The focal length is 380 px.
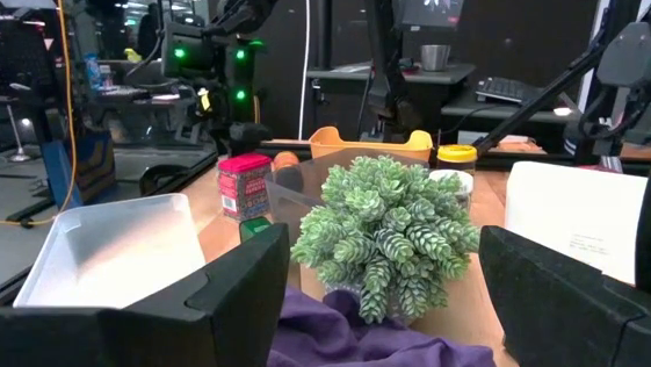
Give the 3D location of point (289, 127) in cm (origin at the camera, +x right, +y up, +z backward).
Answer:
(-26.5, 42.0, -281.5)

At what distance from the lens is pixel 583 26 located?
2.498 meters

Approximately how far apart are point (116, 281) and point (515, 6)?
115.95 inches

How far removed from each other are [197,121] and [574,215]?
497 millimetres

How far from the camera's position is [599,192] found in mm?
467

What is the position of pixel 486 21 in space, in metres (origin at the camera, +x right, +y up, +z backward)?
(1.148, 1.151, -2.589)

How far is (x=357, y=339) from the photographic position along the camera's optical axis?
26.3cm

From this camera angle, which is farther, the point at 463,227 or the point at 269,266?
the point at 463,227

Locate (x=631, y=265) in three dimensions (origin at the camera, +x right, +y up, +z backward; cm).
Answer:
(31.8, -8.5, -37.3)

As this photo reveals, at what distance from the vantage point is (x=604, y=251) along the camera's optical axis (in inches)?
14.98

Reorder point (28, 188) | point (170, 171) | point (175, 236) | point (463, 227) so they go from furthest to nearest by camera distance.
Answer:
point (28, 188), point (170, 171), point (175, 236), point (463, 227)

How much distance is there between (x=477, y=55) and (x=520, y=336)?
2.972 metres

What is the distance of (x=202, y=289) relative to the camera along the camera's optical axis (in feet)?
0.223

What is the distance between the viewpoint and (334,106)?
3.738ft

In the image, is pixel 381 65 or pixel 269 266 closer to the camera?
pixel 269 266

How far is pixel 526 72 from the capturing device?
2.661 m

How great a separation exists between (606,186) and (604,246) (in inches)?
5.22

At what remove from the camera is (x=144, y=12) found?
343.2cm

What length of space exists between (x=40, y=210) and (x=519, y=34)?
359.5 cm

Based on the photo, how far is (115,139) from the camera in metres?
3.361

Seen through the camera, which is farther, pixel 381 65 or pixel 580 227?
pixel 381 65

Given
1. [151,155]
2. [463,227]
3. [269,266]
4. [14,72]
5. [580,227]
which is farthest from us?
[151,155]

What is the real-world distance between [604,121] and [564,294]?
0.752 meters
